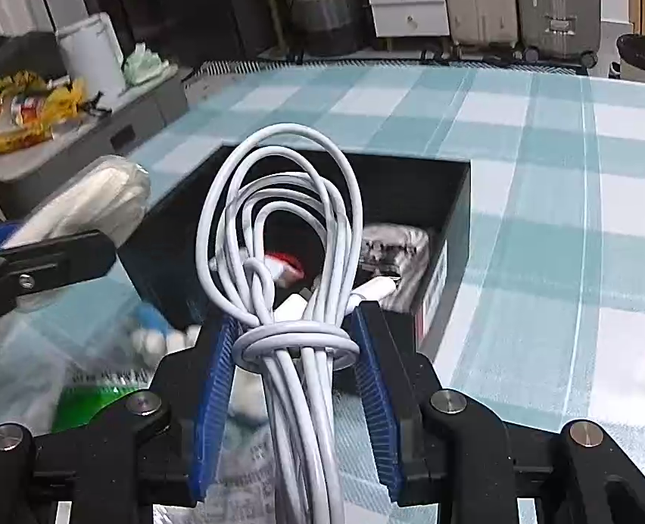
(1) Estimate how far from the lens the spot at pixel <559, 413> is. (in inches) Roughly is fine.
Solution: 8 inches
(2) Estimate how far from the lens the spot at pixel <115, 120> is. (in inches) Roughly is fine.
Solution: 39 inches
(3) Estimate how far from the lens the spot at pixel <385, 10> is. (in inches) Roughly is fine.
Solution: 71 inches
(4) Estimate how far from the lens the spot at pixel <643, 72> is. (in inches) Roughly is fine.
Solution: 35 inches
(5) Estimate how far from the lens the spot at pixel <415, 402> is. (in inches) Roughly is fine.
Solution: 3 inches
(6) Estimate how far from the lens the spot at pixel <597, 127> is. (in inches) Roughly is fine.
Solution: 15 inches
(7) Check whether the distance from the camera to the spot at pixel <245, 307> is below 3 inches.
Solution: no
